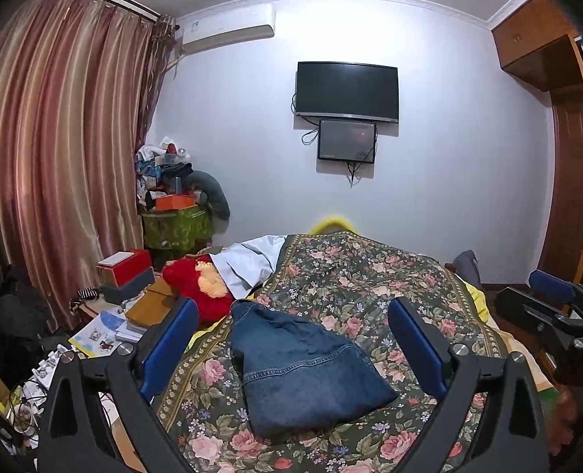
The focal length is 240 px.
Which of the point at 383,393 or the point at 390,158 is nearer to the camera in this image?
the point at 383,393

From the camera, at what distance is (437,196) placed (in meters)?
1.54

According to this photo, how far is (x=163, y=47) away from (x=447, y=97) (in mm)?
2491

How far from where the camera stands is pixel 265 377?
34.0cm

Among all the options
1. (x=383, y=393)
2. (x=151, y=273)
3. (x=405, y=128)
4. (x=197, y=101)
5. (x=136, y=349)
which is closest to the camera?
(x=136, y=349)

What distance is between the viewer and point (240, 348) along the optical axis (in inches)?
15.08

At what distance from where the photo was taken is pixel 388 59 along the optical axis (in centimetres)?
131.3

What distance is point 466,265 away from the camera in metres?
1.45

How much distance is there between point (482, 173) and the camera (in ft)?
4.56

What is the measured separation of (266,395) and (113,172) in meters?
1.78

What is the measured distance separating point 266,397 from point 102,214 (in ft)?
5.65

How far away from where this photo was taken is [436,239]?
1.63 meters

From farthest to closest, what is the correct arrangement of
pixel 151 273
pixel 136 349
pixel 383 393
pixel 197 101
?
pixel 197 101
pixel 151 273
pixel 383 393
pixel 136 349

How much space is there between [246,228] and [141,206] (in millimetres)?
878

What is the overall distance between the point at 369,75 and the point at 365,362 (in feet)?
5.68

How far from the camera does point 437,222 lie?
1.59 meters

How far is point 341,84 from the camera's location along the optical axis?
55.42 inches

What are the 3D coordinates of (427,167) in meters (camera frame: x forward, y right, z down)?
(1.501, 1.006, -0.511)

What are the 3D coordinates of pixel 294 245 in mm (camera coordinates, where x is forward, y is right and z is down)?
(1024, 13, 41)

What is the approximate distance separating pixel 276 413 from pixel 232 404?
95mm

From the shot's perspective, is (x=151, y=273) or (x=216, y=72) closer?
(x=151, y=273)

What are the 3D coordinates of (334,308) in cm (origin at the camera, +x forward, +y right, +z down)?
(64.1, 11.9, 20.4)
